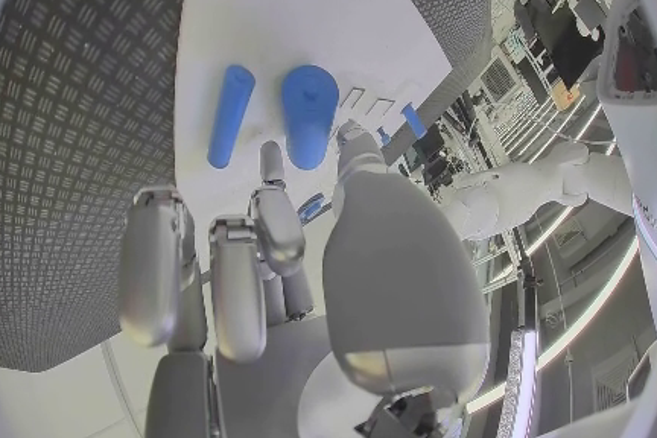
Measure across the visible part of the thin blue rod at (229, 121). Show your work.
Real size ≈ 4.8 cm
Endpoints: (219, 168), (242, 67)
Apparent size = sqrt((242 - 219)^2 + (168 - 67)^2) = 104 px
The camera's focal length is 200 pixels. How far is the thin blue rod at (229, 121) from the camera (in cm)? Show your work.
Distance = focal length * real size / apparent size = 200 * 4.8 / 104 = 9.2 cm
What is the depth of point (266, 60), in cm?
9.7
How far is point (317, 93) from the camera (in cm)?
11.0
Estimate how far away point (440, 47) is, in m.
0.20
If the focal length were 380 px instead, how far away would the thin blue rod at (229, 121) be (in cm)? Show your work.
Distance = focal length * real size / apparent size = 380 * 4.8 / 104 = 17.5 cm
